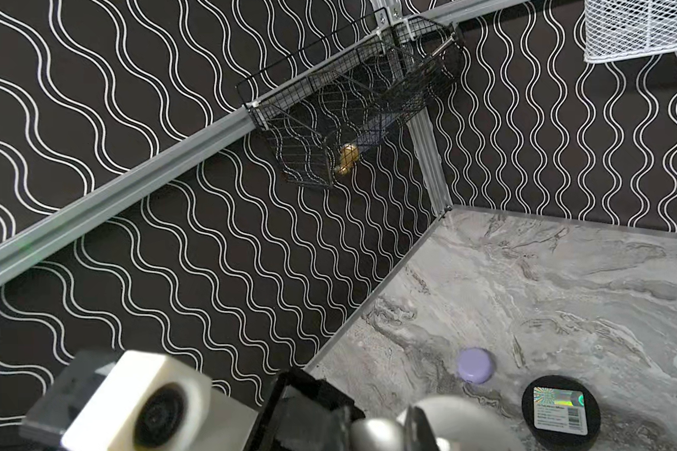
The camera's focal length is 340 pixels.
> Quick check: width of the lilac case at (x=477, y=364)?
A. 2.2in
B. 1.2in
A. 2.2in
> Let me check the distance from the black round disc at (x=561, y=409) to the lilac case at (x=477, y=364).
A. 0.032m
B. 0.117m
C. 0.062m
B. 0.117m
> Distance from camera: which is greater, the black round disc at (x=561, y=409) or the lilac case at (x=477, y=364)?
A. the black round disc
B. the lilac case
B. the lilac case
